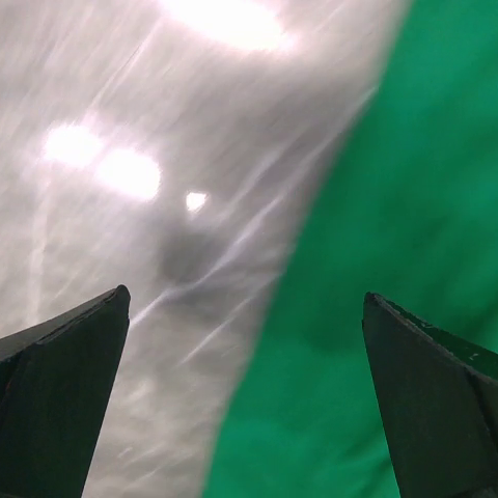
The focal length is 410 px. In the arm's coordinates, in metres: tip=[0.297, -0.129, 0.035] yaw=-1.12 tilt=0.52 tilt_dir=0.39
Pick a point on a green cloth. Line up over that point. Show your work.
Green cloth: at (454, 206)
Where the gripper would land: (245, 270)
Offset right in the picture ≈ 0.082 m
Offset up in the picture ≈ 0.030 m
Picture right, in the arm's axes = (cos(yaw), sin(yaw)) = (cos(-1.12), sin(-1.12)) = (0.436, -0.900)
Picture up, in the arm's axes = (-sin(yaw), cos(yaw)) = (0.900, 0.436)
Move = offset right × picture right + offset up × picture up = 0.082 × (0.436, -0.900) + 0.030 × (0.900, 0.436) = (0.063, -0.061) m
New position = tip + move = (0.297, -0.129) + (0.063, -0.061) = (0.360, -0.190) m
Length of the move = √(0.063² + (-0.061)²) = 0.088 m
Already lined up (within 0.02 m)? 0.088 ≥ 0.02, so no
